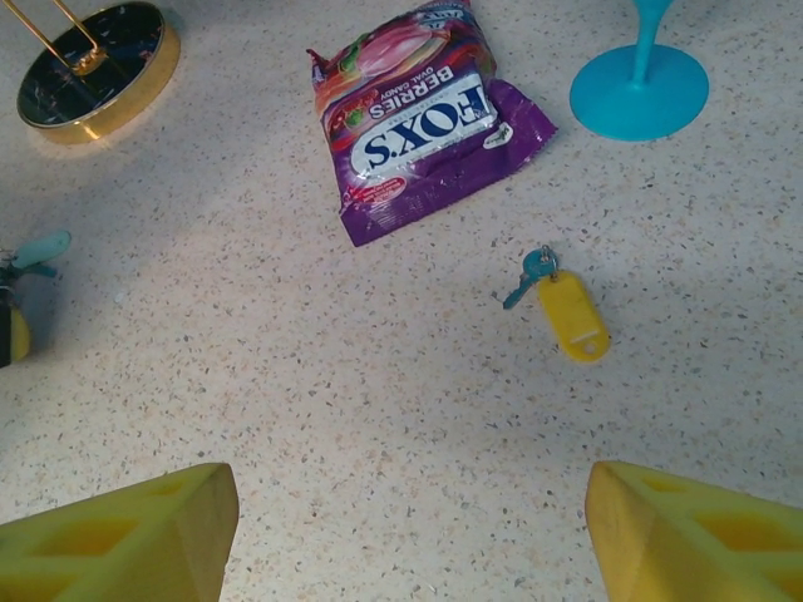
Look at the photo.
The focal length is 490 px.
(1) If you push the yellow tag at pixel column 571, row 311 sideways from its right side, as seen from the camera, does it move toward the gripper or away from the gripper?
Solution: toward the gripper
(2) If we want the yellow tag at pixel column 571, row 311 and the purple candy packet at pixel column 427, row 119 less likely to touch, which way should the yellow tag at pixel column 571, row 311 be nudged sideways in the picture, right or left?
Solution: right
